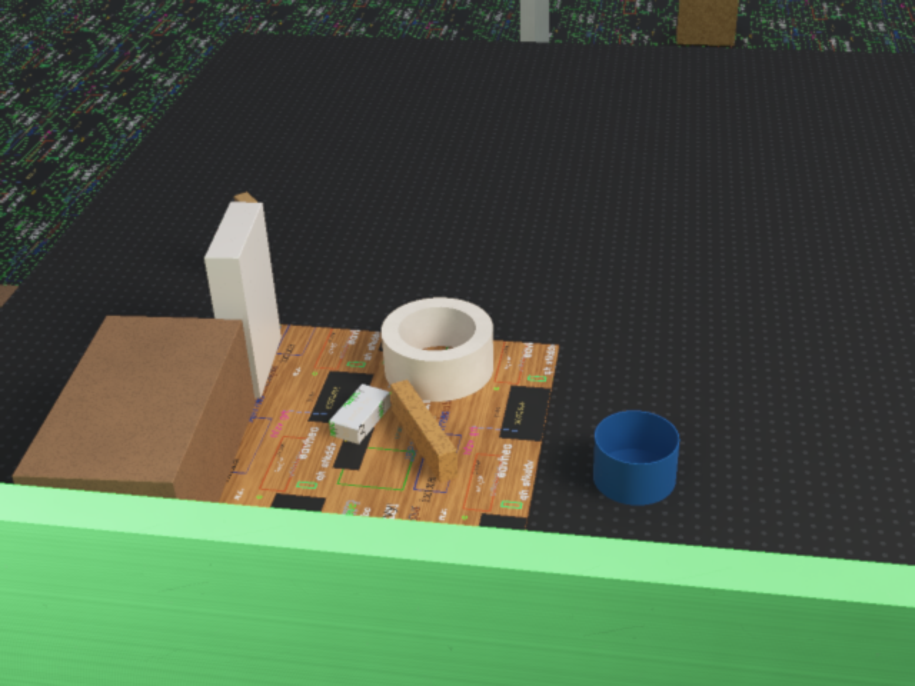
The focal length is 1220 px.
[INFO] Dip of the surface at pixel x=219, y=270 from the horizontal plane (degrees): 90°
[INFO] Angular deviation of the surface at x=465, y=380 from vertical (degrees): 0°
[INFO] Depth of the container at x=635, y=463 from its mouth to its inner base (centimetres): 4.3 cm
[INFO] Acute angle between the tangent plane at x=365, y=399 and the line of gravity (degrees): 90°
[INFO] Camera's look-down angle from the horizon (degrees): 35°
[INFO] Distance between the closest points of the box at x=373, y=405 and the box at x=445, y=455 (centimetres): 0.4 cm
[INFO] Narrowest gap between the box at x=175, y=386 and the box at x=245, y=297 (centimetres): 0.7 cm
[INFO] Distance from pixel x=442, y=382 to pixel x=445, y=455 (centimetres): 11.6 cm
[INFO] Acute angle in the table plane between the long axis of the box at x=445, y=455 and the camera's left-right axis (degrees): 66°
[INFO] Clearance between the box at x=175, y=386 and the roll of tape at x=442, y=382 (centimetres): 13.0 cm
